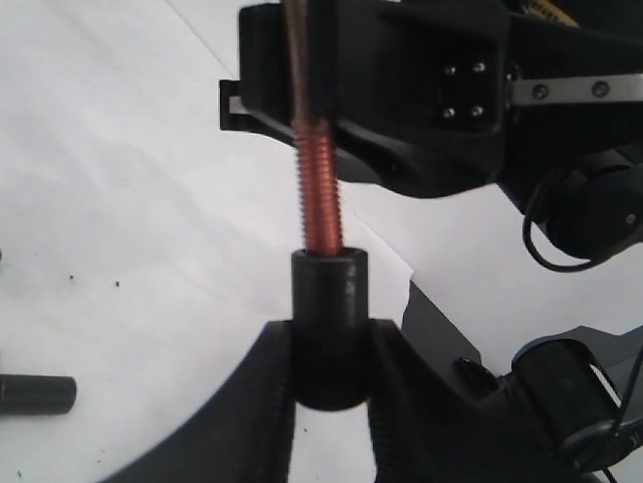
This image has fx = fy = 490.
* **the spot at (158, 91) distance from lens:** 55 cm
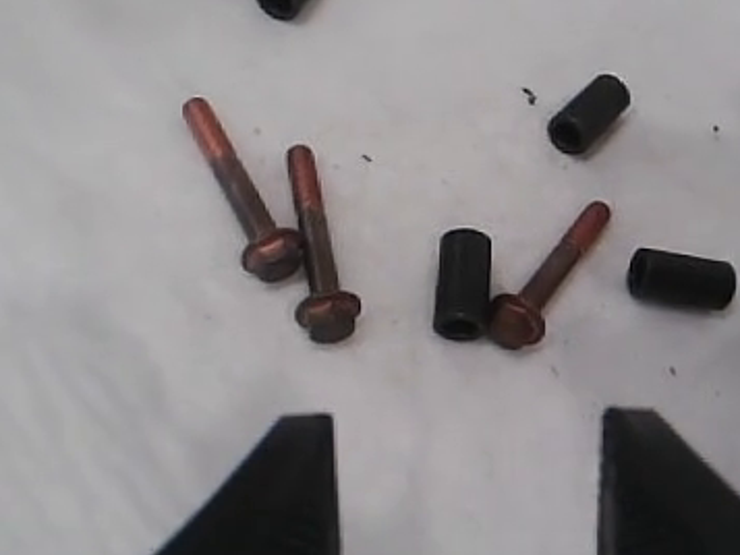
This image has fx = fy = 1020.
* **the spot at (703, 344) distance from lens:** 35 cm
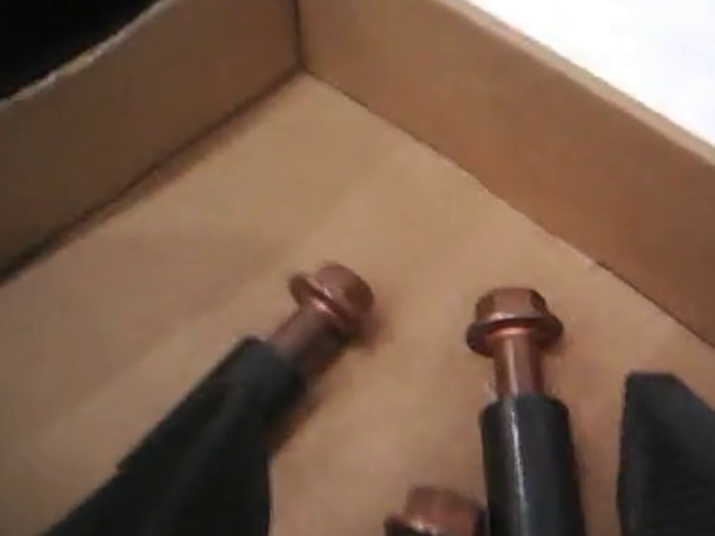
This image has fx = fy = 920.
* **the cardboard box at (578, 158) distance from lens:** 19 cm
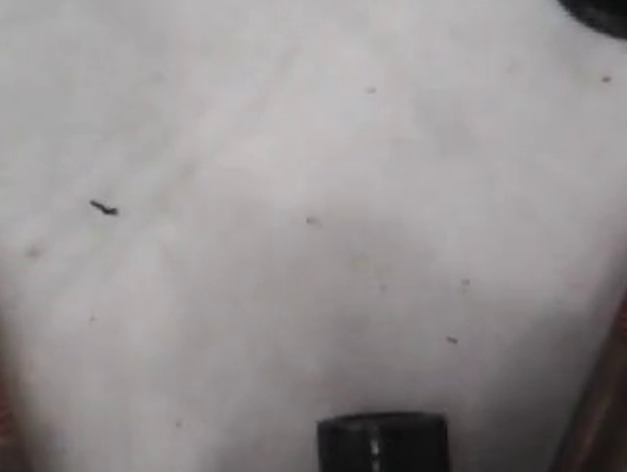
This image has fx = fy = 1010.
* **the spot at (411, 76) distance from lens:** 15 cm
